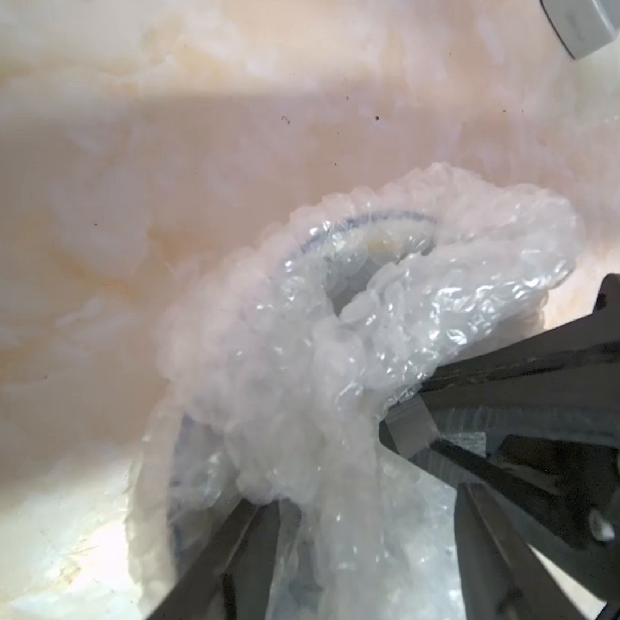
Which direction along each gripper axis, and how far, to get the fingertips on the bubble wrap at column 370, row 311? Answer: 0.3 cm right, 3.9 cm up, 2.9 cm forward.
